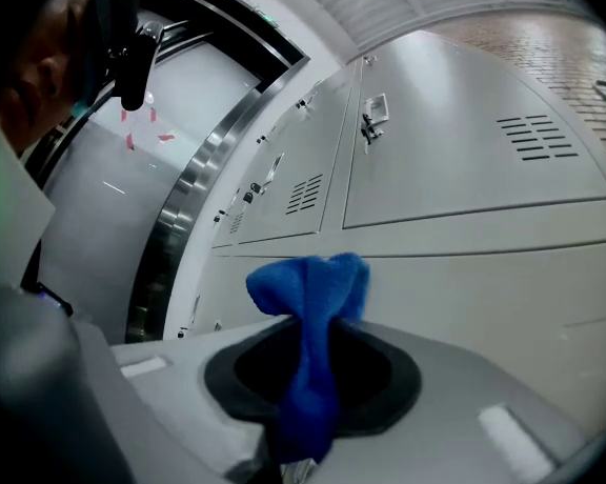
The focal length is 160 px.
Prompt: Does the spot at pixel column 305, row 136 appear deeper in the image than the cloth seen at column 310, row 317? Write 1 for yes and 0 for no.
Response: 1

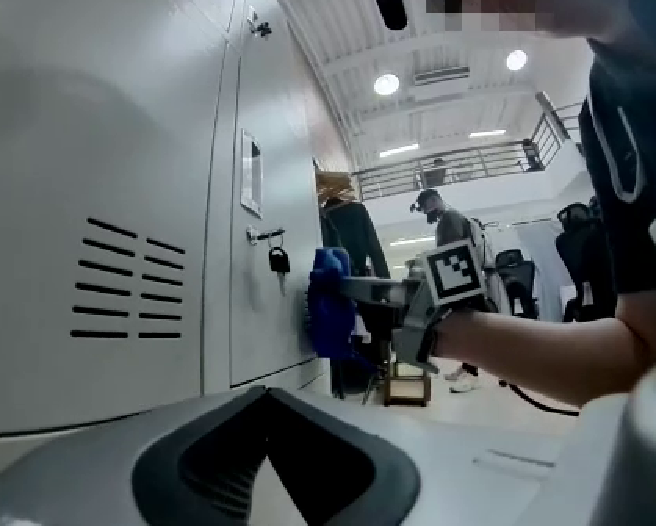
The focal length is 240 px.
Prompt: Does the spot at pixel column 216, row 147 appear deeper in the image than the vented door seen at column 126, row 293? Write 1 for yes and 0 for no.
Response: 1

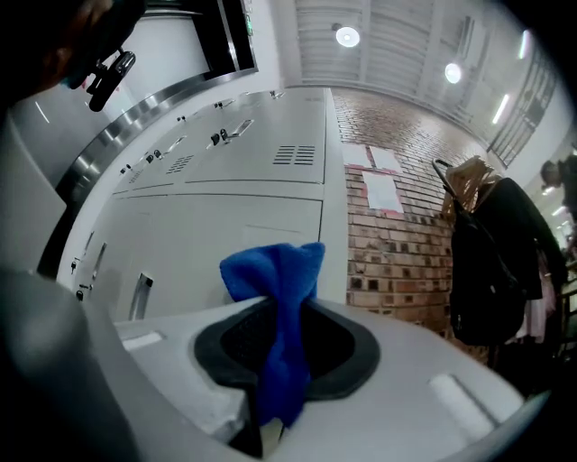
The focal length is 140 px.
Prompt: Does the spot at pixel column 343, row 143 appear deeper in the image than the brick wall seen at column 404, row 244? Write 1 for yes and 0 for no.
Response: 1

